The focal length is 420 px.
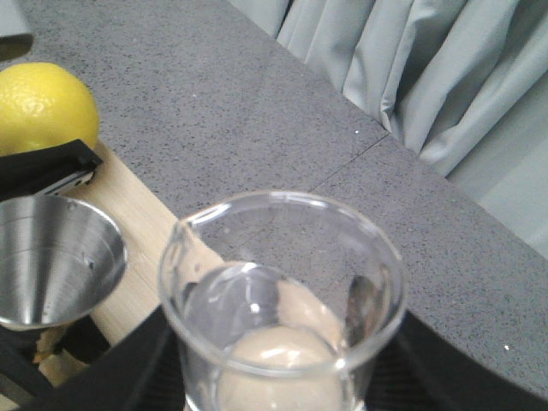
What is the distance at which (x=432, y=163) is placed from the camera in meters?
0.501

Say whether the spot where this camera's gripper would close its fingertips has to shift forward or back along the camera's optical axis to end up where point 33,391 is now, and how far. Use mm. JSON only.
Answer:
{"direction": "forward", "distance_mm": 30}

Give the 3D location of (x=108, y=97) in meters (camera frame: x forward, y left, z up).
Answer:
(0.372, 0.149, 0.087)

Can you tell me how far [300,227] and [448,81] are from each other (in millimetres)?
402

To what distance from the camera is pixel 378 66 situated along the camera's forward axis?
491 mm

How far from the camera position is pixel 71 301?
14.0cm

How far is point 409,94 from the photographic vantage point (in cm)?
49.5

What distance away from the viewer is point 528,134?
463 mm

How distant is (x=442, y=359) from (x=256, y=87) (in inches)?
16.90

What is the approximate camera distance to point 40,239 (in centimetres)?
13.7

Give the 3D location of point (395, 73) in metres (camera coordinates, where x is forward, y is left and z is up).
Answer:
(0.473, -0.132, 0.138)

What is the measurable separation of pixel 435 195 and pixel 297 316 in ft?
1.283

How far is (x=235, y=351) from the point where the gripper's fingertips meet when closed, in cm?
1.9

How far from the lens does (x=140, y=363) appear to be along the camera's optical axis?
7.5cm

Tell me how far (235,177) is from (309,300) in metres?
0.259

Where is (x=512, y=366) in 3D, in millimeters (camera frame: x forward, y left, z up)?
(349, -194, -140)

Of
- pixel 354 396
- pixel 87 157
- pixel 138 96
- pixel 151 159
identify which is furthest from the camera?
pixel 138 96

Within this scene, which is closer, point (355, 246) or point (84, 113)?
point (355, 246)

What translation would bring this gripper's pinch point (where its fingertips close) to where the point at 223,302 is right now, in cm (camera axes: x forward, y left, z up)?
(0.5, 1.6, 0.1)

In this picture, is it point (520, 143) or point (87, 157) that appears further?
point (520, 143)

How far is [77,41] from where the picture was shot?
407 mm

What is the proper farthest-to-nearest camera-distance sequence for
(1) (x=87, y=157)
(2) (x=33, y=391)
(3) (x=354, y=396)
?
(1) (x=87, y=157) > (2) (x=33, y=391) > (3) (x=354, y=396)

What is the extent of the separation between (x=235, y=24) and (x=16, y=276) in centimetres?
48.8

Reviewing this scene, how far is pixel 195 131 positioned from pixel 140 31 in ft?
0.515

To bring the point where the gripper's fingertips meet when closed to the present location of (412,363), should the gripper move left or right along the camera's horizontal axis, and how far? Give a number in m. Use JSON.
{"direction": "right", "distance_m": 0.023}

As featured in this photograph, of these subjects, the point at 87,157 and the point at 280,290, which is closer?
the point at 280,290

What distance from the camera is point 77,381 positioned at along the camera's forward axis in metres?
0.070
